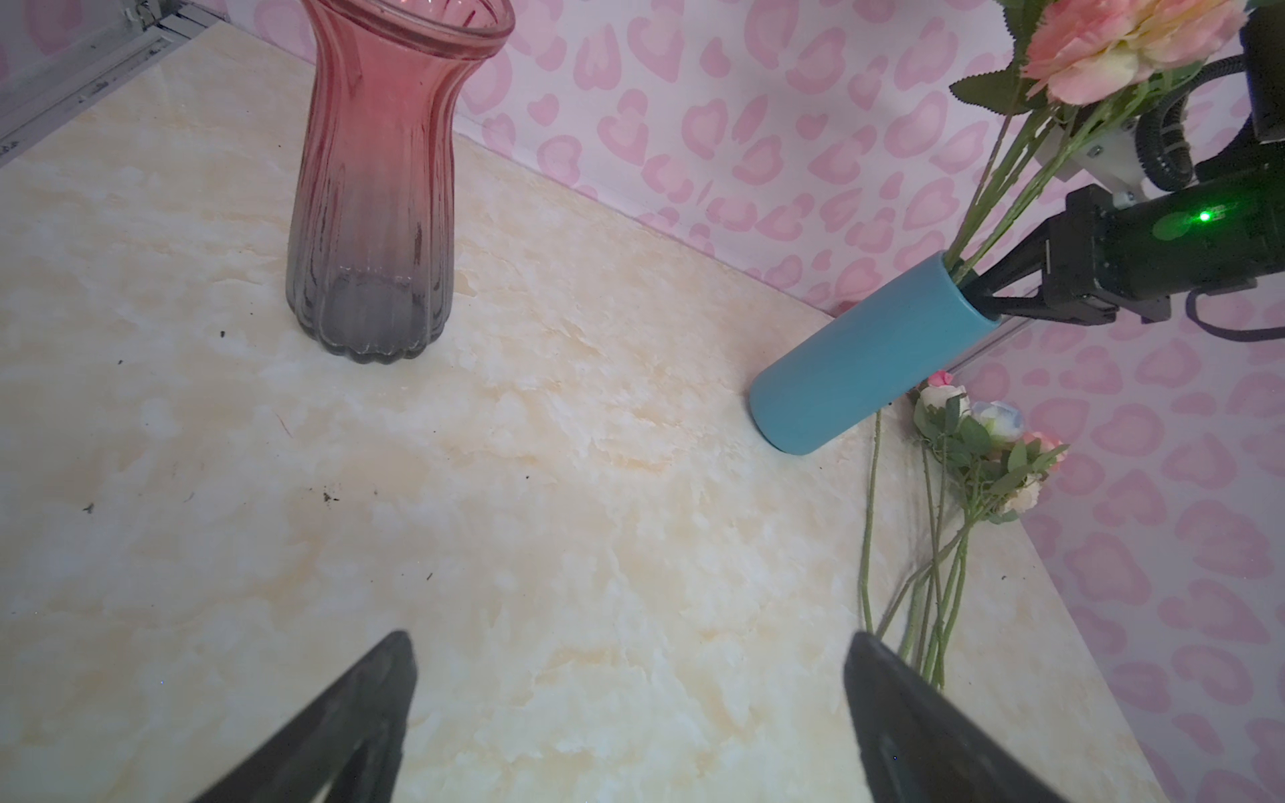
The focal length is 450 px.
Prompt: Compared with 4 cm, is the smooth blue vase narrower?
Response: Nope.

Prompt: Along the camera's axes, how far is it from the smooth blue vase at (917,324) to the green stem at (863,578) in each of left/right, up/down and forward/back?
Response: Left 0.1 cm, down 22.3 cm, forward 8.0 cm.

